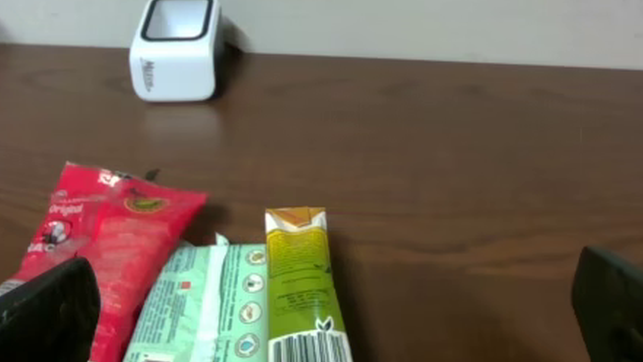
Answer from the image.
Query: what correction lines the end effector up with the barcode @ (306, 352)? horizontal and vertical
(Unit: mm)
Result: 9 mm to the left; 101 mm down.
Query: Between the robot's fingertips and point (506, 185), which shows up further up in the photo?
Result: Point (506, 185).
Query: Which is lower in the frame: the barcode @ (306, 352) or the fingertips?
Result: The barcode @ (306, 352).
